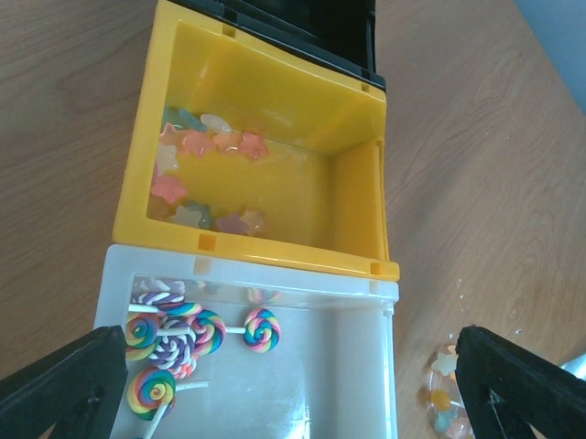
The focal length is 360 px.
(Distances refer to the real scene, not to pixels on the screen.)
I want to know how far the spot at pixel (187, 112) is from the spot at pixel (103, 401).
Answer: about 188 millimetres
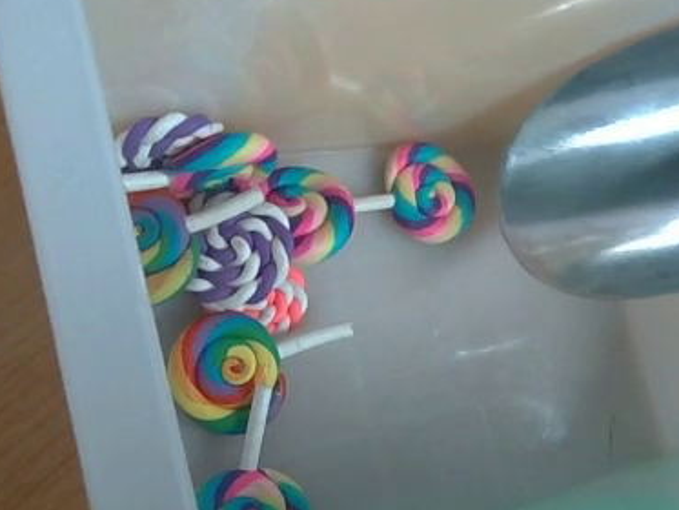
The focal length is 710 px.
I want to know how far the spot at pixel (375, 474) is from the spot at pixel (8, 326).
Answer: about 85 millimetres
